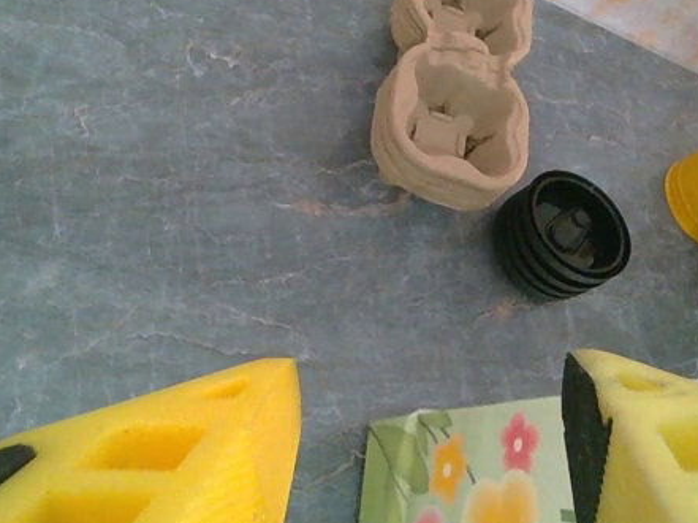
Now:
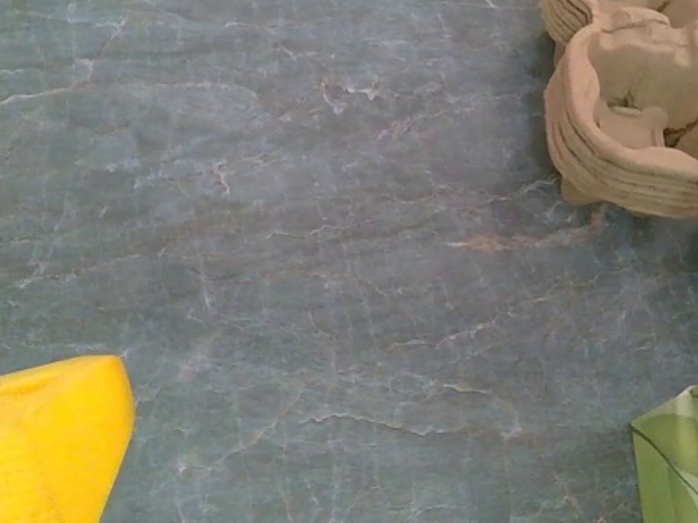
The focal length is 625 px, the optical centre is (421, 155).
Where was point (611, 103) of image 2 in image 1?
[431, 108]
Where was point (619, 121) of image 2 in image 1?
[434, 124]
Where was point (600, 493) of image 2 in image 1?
[359, 407]
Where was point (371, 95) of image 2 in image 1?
[230, 63]
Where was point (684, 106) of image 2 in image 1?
[484, 122]
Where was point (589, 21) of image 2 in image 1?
[424, 39]
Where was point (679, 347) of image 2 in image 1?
[443, 306]
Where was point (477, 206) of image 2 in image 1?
[306, 176]
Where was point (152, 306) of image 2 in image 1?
[5, 229]
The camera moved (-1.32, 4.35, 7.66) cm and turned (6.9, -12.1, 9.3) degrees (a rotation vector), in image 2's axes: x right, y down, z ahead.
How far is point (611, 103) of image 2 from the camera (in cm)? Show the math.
In image 1: (431, 108)
Lens distortion: small
Corrected for the turn = (431, 108) rotated by (-6.9, 12.1, -9.3) degrees = (563, 171)
Disparity in y = 171 − 103 = 68 px
Pixels from centre = 171 − 155 = 16 px
Depth = (focal length × move down − pixels from centre × move ahead) ÷ disparity = (625 × 4.35 − 16 × 7.66) ÷ 68 = (2718.75 − 122.56) ÷ 68 = 2596.19 ÷ 68 = 38.2 cm
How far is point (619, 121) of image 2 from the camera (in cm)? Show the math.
In image 1: (434, 124)
Lens distortion: small
Corrected for the turn = (434, 124) rotated by (-6.9, 12.1, -9.3) degrees = (569, 187)
Disparity in y = 187 − 121 = 66 px
Pixels from centre = 187 − 155 = 32 px
Depth = (focal length × move down − pixels from centre × move ahead) ÷ disparity = (625 × 4.35 − 32 × 7.66) ÷ 66 = (2718.75 − 245.12) ÷ 66 = 2473.63 ÷ 66 = 37.5 cm
